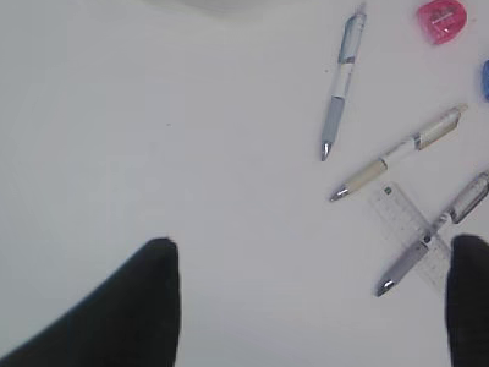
(1) Scanning sideways across the image, starting from which edge, right or left, would the pink sharpener turn up sooner?
1) left
2) right
Solution: 2
(2) A puck slides from the pink sharpener horizontally toward the left border of the image. Will it go over the image's central vertical line?
1) no
2) yes
Solution: 2
